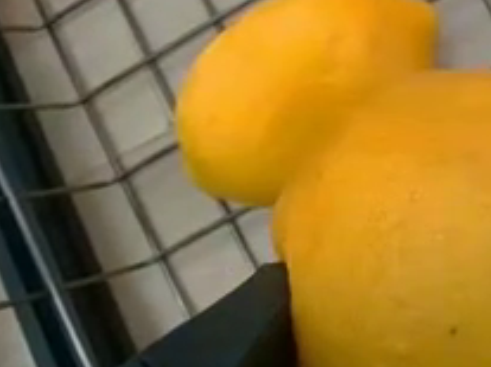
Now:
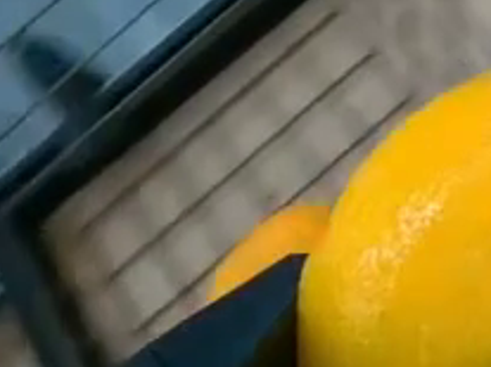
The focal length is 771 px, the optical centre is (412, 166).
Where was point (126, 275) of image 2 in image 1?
[71, 24]
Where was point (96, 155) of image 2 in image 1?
out of view
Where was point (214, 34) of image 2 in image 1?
out of view
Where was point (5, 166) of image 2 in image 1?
out of view
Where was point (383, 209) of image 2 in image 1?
moved
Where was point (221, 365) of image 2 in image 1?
on the gripper
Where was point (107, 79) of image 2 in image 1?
out of view
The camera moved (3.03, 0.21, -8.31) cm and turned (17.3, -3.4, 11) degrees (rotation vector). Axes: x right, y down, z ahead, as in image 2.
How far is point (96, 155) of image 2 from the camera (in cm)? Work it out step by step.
In image 1: out of view, so can't triangulate
Depth: about 34.2 cm
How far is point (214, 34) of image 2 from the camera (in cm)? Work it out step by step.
In image 1: out of view, so can't triangulate
Depth: about 33.9 cm
